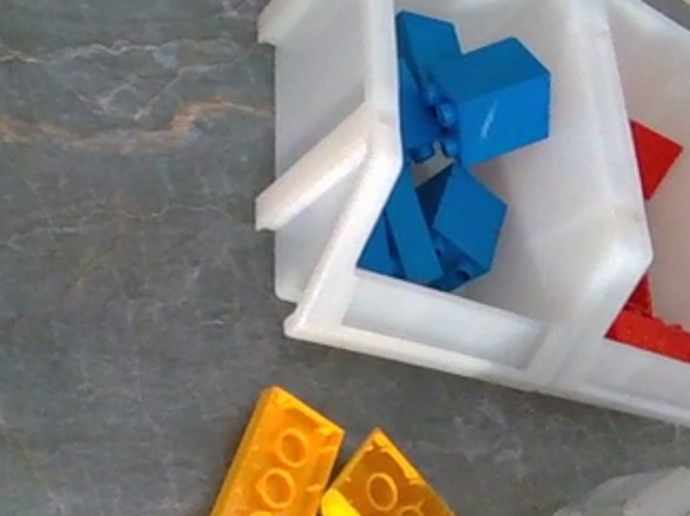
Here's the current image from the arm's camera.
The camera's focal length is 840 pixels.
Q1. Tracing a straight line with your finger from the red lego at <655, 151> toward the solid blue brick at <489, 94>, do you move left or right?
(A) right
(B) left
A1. (B)

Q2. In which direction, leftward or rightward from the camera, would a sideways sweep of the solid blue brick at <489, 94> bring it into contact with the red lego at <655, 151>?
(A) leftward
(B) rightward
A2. (B)

